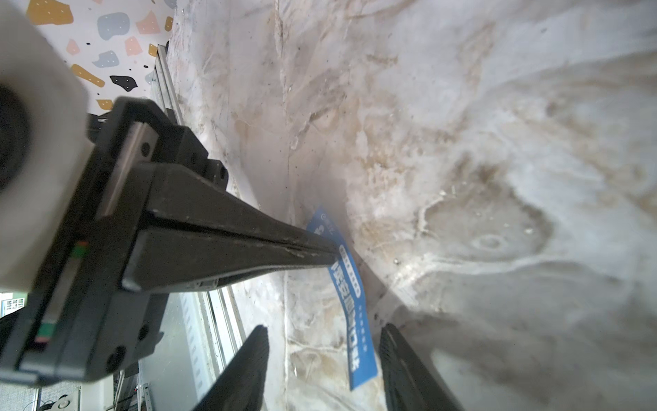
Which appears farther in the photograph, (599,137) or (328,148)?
(328,148)

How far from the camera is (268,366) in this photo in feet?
0.54

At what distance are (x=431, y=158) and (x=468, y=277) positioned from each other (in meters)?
0.04

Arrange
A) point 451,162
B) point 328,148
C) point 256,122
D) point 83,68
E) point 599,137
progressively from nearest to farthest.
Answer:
point 599,137, point 451,162, point 328,148, point 256,122, point 83,68

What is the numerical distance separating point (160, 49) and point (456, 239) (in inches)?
24.77

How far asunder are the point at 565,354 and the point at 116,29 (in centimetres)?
69.5

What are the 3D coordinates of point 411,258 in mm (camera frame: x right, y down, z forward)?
(34, 20, 95)

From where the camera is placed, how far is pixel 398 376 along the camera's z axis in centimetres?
7.4

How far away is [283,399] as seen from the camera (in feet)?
0.49

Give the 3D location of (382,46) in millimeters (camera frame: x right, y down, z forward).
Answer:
(25, -68, 107)

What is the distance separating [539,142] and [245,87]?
20.4 centimetres

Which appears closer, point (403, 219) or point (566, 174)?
point (566, 174)

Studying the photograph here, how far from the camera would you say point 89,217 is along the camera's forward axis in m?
0.07

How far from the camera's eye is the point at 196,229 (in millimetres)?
85

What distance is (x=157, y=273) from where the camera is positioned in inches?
2.88

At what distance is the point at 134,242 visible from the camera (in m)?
0.07

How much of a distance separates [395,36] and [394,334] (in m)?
0.12

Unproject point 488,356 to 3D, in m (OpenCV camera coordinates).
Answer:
(0.052, 0.045, 0.076)

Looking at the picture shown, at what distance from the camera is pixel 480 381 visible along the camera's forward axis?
78mm

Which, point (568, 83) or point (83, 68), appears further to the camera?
point (83, 68)

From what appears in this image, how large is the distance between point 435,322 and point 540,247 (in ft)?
0.14

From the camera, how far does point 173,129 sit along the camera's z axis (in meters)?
0.11

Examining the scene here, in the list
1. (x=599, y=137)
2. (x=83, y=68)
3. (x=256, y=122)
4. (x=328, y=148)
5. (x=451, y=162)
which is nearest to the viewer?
(x=599, y=137)
